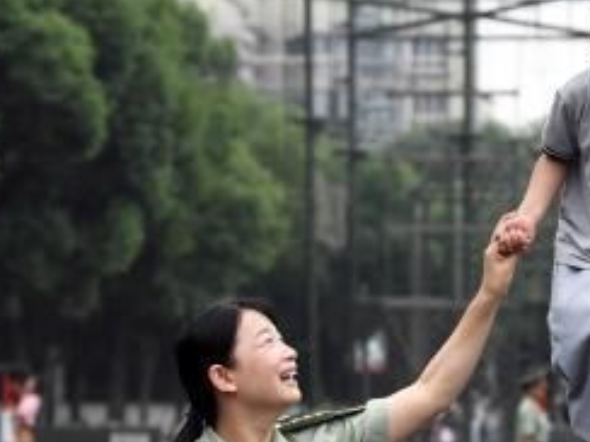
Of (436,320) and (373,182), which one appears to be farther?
(373,182)

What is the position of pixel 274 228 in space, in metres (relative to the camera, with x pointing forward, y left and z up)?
(71.46, 0.55, -0.20)

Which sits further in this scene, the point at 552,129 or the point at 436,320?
the point at 436,320

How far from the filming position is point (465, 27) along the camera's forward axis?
40.6m

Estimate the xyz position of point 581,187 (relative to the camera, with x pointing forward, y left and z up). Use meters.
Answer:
(6.99, -0.76, 0.09)

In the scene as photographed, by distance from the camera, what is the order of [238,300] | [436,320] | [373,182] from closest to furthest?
[238,300] < [436,320] < [373,182]

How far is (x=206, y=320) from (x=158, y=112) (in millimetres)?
48768

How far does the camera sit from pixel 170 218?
61.4 meters

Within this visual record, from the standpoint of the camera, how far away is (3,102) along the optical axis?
49.2 meters

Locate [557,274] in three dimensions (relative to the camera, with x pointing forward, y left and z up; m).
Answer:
(6.96, -0.70, -0.14)

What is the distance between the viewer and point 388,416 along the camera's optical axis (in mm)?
7002

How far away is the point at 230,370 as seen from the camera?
267 inches

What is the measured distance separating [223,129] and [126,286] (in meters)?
7.19

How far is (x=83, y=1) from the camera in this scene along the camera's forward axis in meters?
52.9

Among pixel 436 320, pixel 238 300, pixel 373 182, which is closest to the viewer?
pixel 238 300

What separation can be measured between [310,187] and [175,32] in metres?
16.1

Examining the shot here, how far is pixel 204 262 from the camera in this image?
223 ft

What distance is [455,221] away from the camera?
46.6 m

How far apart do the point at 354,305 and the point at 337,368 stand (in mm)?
32793

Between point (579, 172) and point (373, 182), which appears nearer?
point (579, 172)

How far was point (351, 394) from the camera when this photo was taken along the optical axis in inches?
2580

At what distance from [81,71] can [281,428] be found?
43049mm

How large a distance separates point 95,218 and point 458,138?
1468 cm
